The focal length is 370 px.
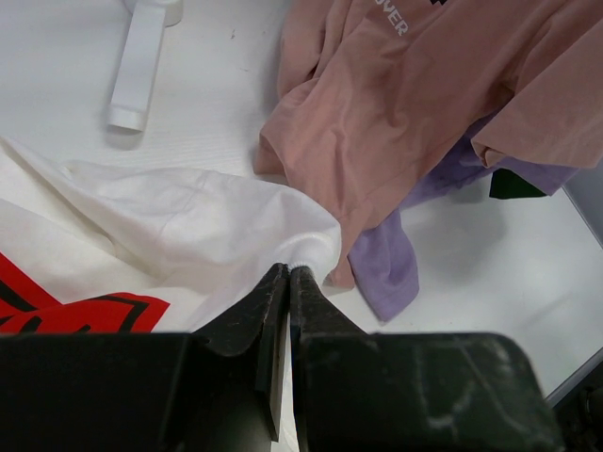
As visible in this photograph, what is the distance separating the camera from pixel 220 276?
0.770ft

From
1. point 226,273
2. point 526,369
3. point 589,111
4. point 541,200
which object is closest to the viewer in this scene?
point 526,369

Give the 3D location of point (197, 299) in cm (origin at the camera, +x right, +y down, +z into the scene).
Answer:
(-7.0, 4.5, 24.3)

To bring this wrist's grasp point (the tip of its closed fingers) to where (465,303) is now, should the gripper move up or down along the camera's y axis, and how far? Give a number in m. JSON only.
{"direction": "down", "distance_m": 0.063}

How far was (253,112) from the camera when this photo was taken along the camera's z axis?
15.53 inches

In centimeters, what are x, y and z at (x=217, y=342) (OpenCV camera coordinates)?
(-1.7, 2.2, 7.3)

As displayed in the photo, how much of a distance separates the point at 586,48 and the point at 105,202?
355 mm

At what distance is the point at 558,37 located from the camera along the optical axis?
28.5cm

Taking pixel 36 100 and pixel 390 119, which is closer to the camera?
pixel 36 100

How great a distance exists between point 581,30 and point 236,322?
336 mm

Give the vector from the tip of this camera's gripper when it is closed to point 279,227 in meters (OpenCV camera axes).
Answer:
(-0.008, -0.018, 0.062)

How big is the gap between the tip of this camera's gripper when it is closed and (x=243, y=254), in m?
0.082

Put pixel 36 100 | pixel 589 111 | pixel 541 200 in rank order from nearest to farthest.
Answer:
pixel 589 111 < pixel 36 100 < pixel 541 200

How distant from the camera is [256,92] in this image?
0.407 m

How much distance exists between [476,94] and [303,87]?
166 millimetres

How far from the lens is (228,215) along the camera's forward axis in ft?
0.817

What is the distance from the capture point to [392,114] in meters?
0.416

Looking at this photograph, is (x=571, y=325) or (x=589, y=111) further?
(x=571, y=325)

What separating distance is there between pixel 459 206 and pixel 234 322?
1.432 ft

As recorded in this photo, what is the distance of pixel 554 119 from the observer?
0.281 m

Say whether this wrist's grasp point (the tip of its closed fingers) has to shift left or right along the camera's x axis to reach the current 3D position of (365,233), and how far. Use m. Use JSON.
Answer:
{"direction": "right", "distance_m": 0.067}

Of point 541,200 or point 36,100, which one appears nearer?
point 36,100

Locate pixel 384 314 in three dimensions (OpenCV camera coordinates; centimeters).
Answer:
(7.6, 7.9, 34.8)

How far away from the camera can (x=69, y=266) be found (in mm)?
228

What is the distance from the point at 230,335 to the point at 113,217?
0.687 ft

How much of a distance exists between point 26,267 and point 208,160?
17.5 cm

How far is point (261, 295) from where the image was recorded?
107 mm
